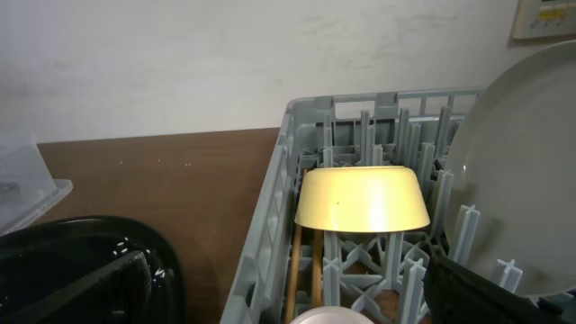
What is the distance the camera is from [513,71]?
0.251 metres

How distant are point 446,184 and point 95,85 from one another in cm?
68.1

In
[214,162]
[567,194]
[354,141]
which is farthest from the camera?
[214,162]

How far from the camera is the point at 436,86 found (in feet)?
1.855

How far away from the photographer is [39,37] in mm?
579

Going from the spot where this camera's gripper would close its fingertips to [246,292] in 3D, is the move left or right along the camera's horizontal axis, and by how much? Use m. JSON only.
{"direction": "left", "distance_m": 0.024}

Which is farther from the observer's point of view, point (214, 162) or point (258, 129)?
point (258, 129)

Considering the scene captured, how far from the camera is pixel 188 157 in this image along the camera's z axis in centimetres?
55.7

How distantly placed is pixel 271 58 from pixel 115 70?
1.071 feet

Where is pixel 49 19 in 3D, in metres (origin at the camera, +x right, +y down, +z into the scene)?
(-0.456, -0.275, 0.561)

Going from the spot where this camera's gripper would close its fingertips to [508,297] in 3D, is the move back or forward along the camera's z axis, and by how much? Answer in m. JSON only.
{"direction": "back", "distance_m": 0.030}

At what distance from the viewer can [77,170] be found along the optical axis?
557mm

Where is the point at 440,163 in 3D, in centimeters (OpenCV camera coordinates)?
(21.7, 0.3, 40.7)

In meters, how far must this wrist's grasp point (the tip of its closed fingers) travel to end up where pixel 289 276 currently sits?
0.199

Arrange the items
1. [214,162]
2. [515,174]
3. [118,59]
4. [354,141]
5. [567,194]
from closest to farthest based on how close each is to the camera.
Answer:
[567,194]
[515,174]
[354,141]
[214,162]
[118,59]

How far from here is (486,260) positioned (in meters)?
0.253

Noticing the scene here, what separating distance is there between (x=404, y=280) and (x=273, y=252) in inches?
3.99

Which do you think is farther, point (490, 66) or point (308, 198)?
point (490, 66)

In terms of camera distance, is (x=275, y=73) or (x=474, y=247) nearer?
(x=474, y=247)

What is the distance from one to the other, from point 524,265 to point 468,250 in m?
0.038

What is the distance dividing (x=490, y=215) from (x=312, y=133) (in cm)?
27.0

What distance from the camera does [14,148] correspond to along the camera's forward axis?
41.5cm

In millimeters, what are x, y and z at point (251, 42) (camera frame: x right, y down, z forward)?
(-64, -225, 553)

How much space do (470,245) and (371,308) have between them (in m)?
0.095

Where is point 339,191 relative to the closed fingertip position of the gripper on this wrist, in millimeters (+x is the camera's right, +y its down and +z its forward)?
(43, -11, 135)

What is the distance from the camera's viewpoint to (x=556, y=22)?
48.8 centimetres

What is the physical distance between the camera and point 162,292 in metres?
0.293
